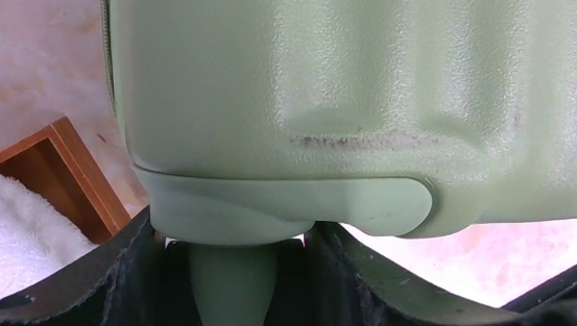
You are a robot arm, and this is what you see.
(1) Q: distance between point (55, 93) and point (575, 11) (cm)?
Solution: About 30.4 centimetres
(2) Q: distance between point (201, 26) and point (566, 63) (cm)?
Solution: About 9.4 centimetres
(3) Q: distance between point (390, 285) and point (157, 144) (cm)?
Solution: About 6.3 centimetres
